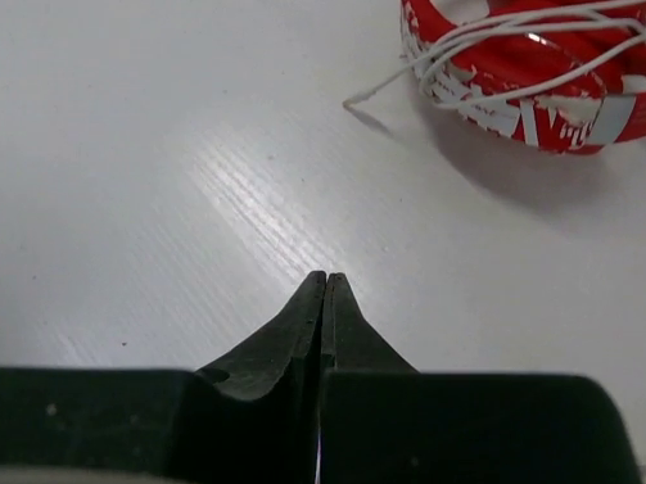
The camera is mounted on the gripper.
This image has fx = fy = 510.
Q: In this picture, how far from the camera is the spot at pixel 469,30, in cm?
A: 22.2 cm
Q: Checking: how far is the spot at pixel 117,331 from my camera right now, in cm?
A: 28.1 cm
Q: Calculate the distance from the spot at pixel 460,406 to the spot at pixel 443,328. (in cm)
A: 23.8 cm
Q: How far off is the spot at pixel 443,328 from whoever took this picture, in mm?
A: 262 mm
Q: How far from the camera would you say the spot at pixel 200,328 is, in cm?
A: 27.6 cm
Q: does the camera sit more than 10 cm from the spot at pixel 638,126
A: Yes
